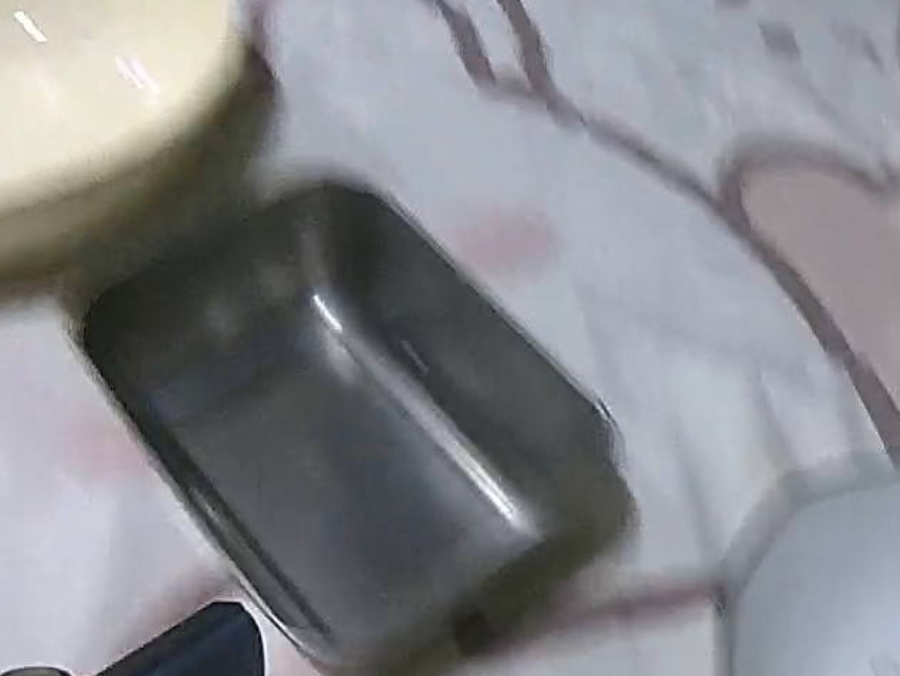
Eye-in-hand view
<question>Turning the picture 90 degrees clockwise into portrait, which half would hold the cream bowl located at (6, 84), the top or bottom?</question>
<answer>top</answer>
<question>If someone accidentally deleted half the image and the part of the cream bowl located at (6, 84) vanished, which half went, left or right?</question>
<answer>left</answer>
